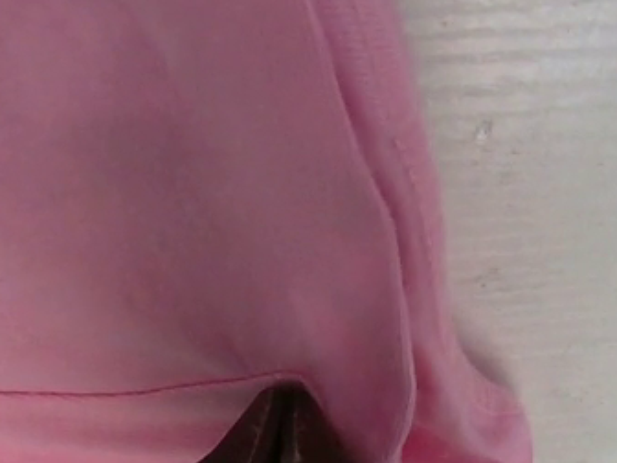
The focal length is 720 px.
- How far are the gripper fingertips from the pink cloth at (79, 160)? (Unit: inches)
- 2.5 inches
